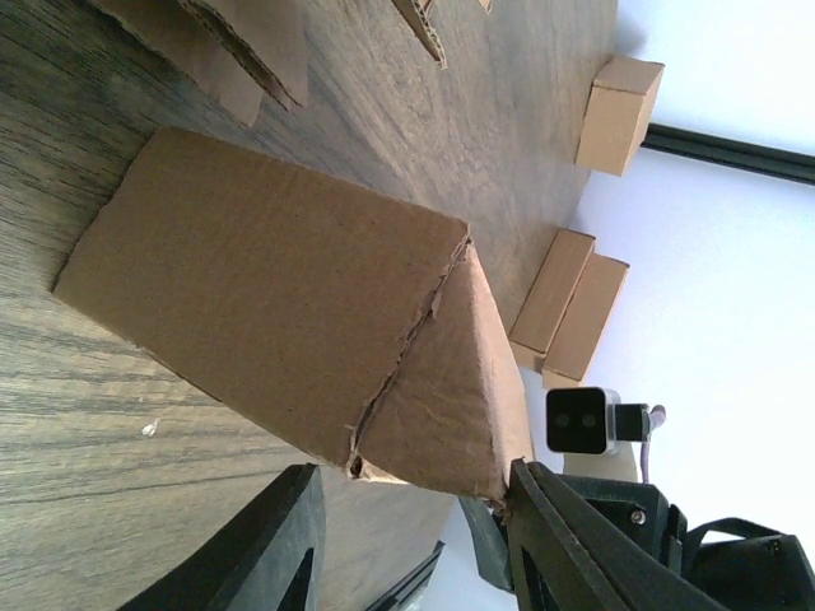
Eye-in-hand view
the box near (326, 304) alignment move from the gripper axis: Left by 2 centimetres, up by 3 centimetres.
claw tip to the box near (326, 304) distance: 4 centimetres.
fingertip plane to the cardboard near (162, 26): 4 centimetres.
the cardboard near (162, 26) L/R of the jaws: Left.
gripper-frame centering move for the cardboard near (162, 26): Left by 5 centimetres, up by 8 centimetres.
